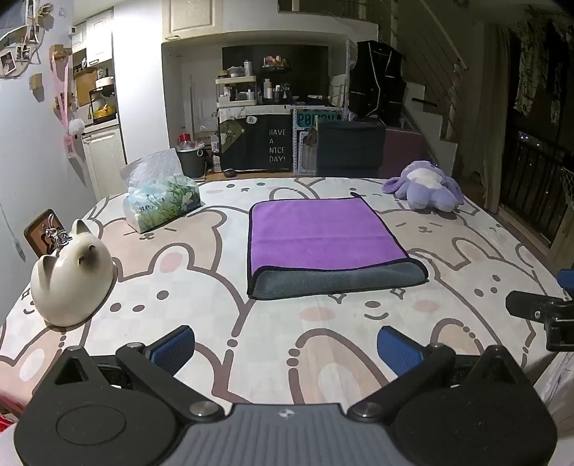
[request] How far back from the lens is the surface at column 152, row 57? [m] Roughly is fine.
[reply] 1.68 m
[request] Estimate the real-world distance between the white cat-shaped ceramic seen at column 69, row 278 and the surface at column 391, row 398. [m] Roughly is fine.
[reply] 0.43 m
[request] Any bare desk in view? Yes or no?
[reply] no
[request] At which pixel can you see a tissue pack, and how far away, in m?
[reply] column 161, row 200, 0.57 m
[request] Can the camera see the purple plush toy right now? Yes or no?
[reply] yes
